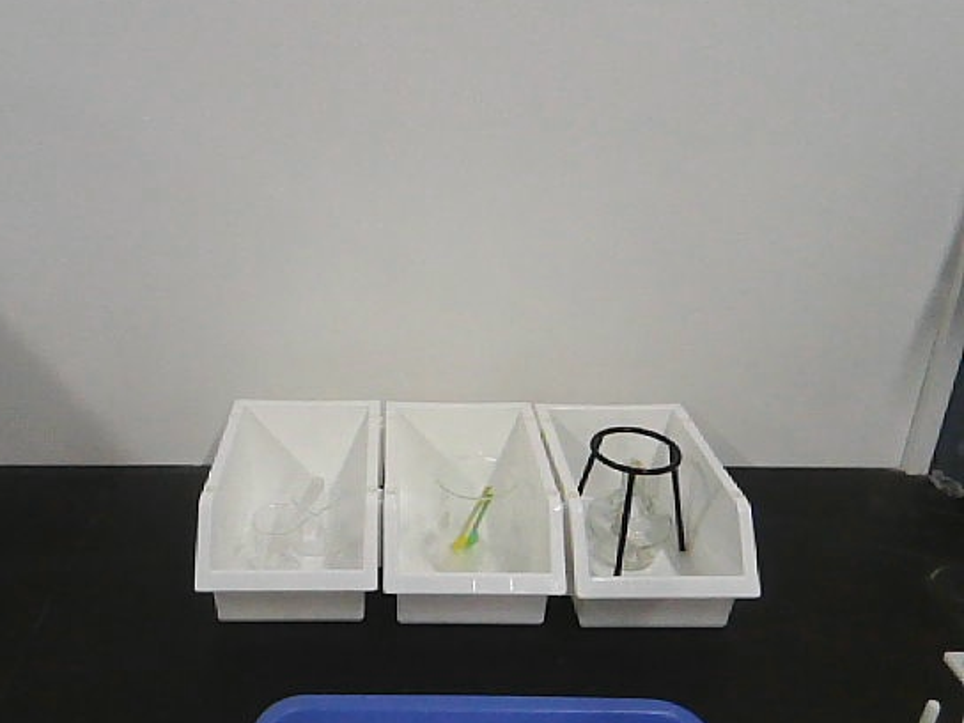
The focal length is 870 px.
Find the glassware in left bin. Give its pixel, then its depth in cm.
(305, 534), 87.9 cm
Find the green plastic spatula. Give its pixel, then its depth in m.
(474, 539), 0.847 m
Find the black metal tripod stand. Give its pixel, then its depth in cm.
(596, 438), 90.9 cm
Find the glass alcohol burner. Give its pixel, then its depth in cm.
(606, 484), 93.9 cm
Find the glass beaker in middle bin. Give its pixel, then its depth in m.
(472, 489), 0.929 m
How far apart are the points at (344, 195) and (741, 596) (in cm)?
53.0
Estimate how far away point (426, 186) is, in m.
0.887
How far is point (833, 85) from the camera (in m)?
0.849
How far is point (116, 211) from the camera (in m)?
0.898
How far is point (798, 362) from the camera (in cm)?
97.3
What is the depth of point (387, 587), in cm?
73.9
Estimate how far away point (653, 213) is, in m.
0.900
